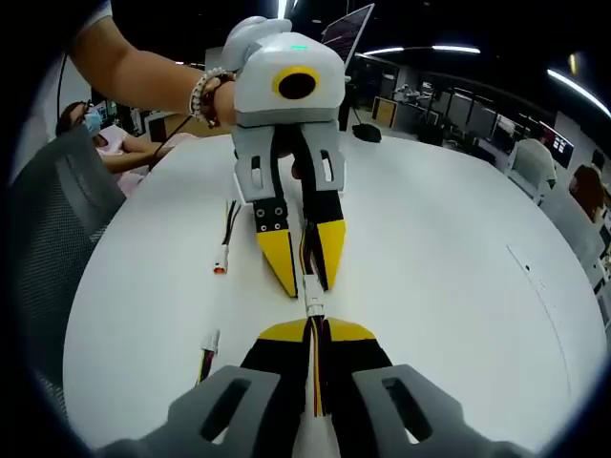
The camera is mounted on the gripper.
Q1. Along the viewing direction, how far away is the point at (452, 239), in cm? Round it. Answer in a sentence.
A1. The camera sees the point at (452, 239) at a depth of 20 centimeters.

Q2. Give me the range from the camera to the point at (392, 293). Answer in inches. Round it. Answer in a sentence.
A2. From where the picture was taken, the point at (392, 293) is about 6 inches away.

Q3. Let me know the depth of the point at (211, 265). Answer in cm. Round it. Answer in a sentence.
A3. From the viewpoint of this photo, the point at (211, 265) is 15 centimeters away.

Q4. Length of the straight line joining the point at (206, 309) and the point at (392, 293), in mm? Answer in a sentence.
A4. The segment joining the point at (206, 309) and the point at (392, 293) has a length of 143 millimeters.

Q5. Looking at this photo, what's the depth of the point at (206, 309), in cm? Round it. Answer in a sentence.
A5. The camera is separated from the point at (206, 309) by 13 centimeters.

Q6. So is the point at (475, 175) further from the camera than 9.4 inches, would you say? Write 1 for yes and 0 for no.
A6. 1

